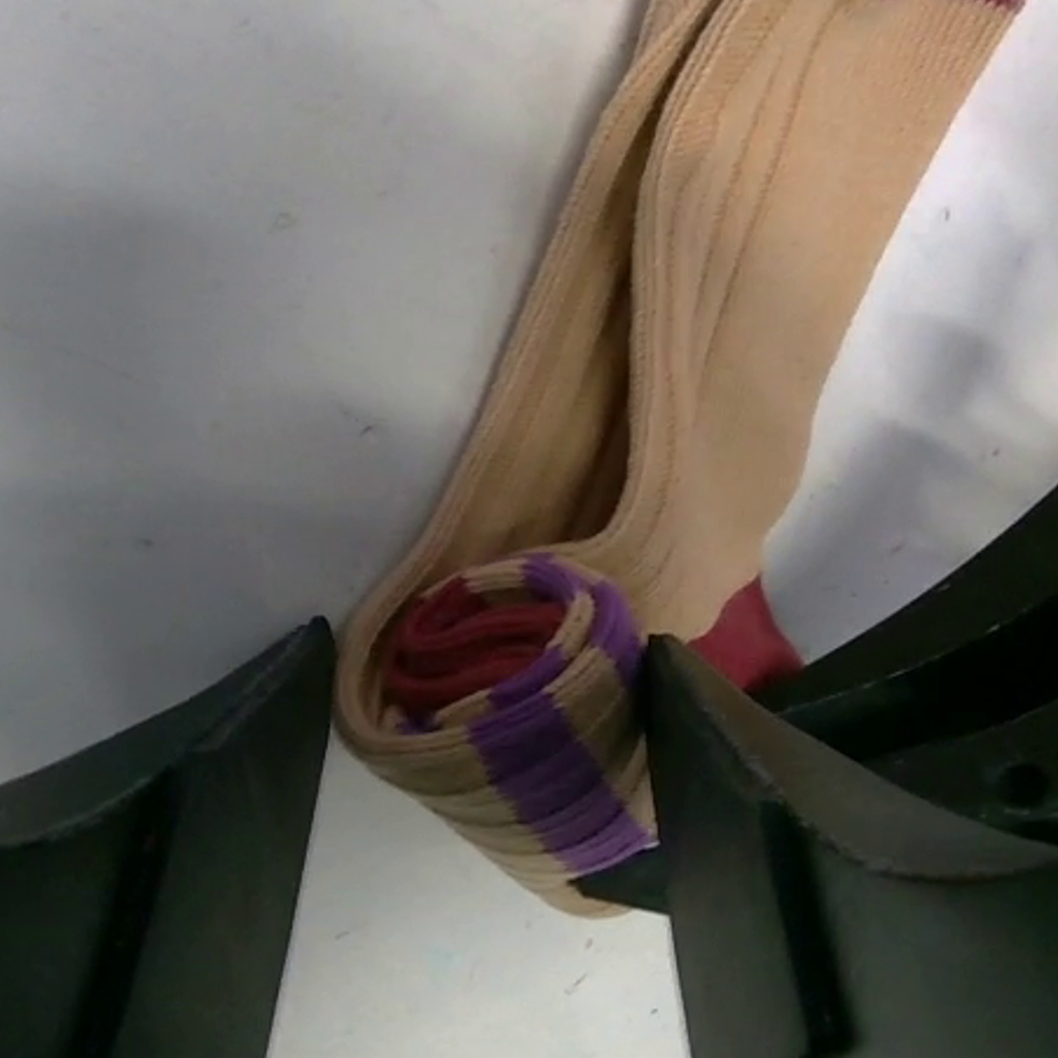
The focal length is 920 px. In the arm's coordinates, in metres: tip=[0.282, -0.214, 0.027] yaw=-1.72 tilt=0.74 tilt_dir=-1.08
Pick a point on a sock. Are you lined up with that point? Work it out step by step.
Sock: at (778, 113)
Where the gripper would land if lowered straight down: (486, 648)
Offset right in the image ≈ 0.064 m
Offset up in the image ≈ 0.078 m
Image right, in the arm's axes = (cos(yaw), sin(yaw)) = (cos(-1.72), sin(-1.72)) = (-0.149, -0.989)
Image up, in the arm's axes = (-sin(yaw), cos(yaw)) = (0.989, -0.149)
Move = offset right * image right + offset up * image up = 0.064 * (-0.149, -0.989) + 0.078 * (0.989, -0.149) = (0.068, -0.075) m
New position = tip + move = (0.282, -0.214) + (0.068, -0.075) = (0.350, -0.289) m
Length of the move = sqrt(0.068^2 + (-0.075)^2) = 0.101 m
Lined up (within 0.02 m)? 0.101 >= 0.02, so no
